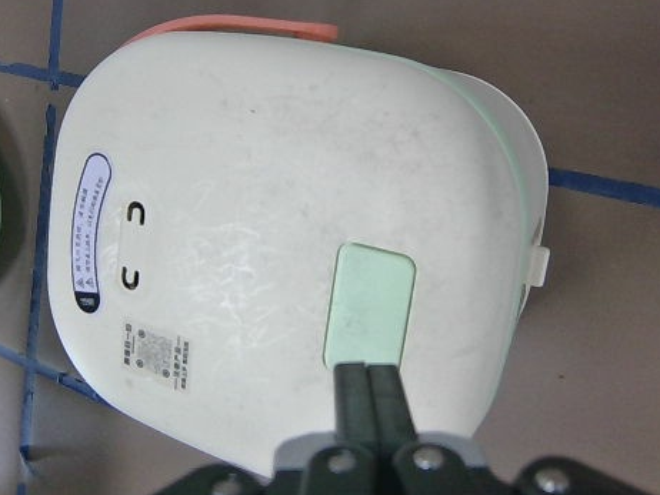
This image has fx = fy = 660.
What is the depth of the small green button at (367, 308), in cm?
21.4
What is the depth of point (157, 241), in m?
0.239
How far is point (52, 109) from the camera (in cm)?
50.4
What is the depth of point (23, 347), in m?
0.543
